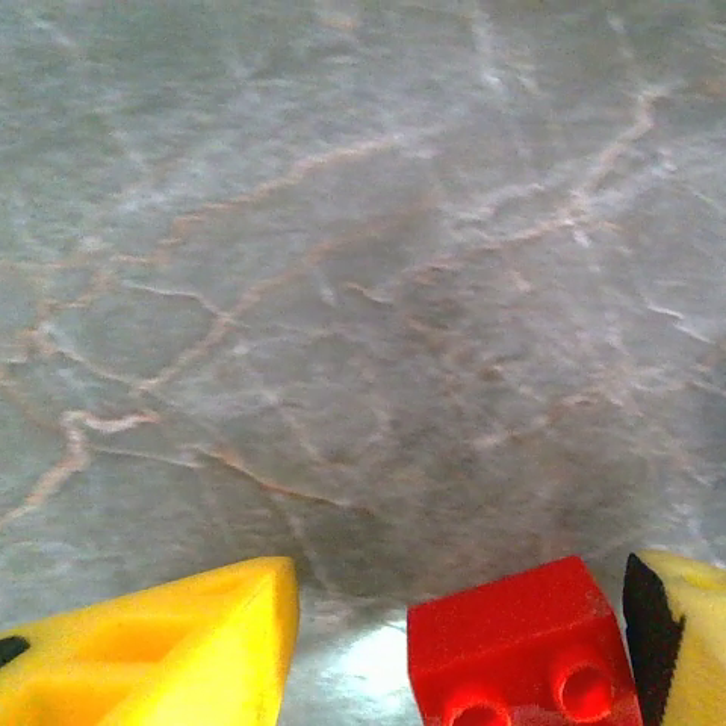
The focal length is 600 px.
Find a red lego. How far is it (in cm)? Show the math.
Position in the image: (522, 649)
Edges: (414, 695), (621, 636)
Span in the image = √((621 − 414)² + (695 − 636)²) = 215 px
Real span ≈ 3.0 cm
Depth = focal length × real span ÷ span in the image = 600 × 3.0 ÷ 215 = 8.4 cm
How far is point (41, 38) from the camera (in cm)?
8.8
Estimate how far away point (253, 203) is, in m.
0.093
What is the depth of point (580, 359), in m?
0.100
